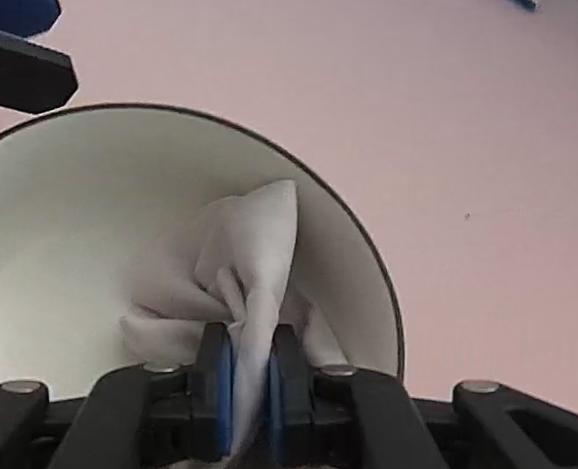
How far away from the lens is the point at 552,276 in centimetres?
23.8

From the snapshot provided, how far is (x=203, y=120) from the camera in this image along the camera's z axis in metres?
0.145

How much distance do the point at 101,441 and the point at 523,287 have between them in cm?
19.0

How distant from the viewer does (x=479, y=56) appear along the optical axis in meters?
0.304

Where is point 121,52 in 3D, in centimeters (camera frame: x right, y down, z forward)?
(-6.5, -7.0, 23.8)

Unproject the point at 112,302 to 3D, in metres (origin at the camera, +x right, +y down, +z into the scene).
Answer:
(-0.042, 0.017, 0.150)

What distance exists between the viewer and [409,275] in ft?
0.720

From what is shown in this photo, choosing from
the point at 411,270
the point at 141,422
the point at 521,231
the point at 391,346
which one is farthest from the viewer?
the point at 521,231

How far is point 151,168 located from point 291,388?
0.215ft

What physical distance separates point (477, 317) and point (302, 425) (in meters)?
0.133

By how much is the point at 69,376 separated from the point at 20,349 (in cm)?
1.3

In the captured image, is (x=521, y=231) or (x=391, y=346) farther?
(x=521, y=231)

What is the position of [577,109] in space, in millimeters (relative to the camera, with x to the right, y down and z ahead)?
(148, -61, 304)

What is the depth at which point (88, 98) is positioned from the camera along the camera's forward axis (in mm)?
222

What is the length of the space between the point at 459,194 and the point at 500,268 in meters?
0.034

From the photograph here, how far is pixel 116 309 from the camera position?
0.491 feet

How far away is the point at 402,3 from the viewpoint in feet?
1.014

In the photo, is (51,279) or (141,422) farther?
(51,279)

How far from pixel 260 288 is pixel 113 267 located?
0.126ft

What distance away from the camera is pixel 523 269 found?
235mm

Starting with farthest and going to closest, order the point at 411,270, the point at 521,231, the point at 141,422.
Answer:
the point at 521,231, the point at 411,270, the point at 141,422

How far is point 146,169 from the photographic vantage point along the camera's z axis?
5.80 inches

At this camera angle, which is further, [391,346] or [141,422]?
[391,346]
